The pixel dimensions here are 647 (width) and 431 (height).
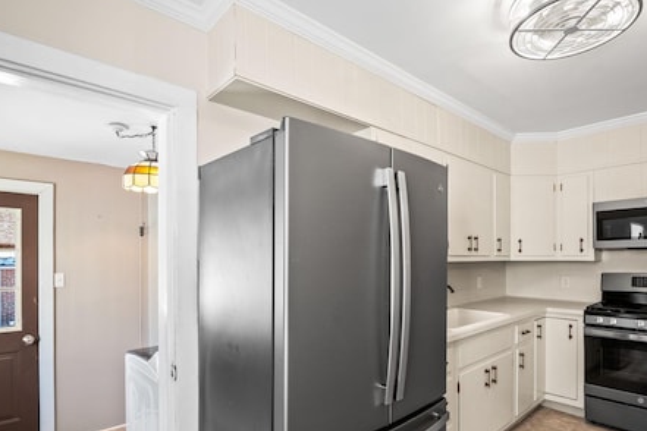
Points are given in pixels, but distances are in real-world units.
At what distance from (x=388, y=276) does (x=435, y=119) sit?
1.71 m

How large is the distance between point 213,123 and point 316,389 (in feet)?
4.43

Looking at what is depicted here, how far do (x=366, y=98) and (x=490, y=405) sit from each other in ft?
7.04

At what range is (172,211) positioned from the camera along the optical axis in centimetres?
184

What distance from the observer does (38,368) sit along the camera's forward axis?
10.8 ft

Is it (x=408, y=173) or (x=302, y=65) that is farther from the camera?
(x=302, y=65)

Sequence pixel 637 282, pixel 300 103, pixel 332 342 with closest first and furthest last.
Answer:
pixel 332 342 → pixel 300 103 → pixel 637 282

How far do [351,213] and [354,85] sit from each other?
111 centimetres

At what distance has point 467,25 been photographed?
2.00 metres

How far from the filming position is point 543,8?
1.54 m

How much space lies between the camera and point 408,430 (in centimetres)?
149

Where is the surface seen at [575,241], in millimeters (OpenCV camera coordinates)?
(2282, 233, 3338)

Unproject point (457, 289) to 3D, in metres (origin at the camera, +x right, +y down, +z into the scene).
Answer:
(1.23, 0.68, 3.45)

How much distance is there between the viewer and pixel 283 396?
1.19 metres

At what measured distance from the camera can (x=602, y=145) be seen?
330cm

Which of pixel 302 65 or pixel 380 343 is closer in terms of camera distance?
pixel 380 343

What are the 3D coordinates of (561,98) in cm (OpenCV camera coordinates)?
(176, -85, 283)

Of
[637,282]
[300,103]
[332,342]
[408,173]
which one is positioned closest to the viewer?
[332,342]

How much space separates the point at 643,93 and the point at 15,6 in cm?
352

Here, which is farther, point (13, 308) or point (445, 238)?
point (13, 308)

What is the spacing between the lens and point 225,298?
1548 millimetres

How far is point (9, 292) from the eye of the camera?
3.25m

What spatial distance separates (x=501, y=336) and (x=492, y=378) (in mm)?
310
